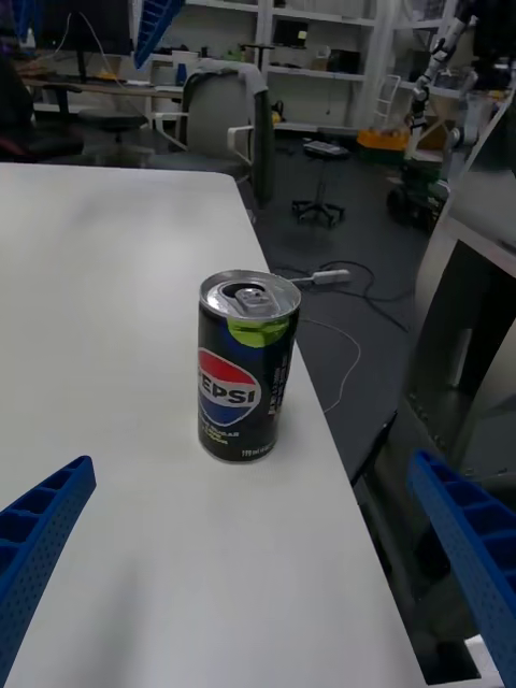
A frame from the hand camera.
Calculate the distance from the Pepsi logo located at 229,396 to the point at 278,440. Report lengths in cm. About 6.7 cm.
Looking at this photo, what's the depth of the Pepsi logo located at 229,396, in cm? About 22.3 cm.
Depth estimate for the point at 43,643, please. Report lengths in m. About 0.172 m.
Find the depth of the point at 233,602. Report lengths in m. About 0.191 m.
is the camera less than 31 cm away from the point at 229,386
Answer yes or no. Yes.
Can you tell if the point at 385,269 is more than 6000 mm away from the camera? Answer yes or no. No.
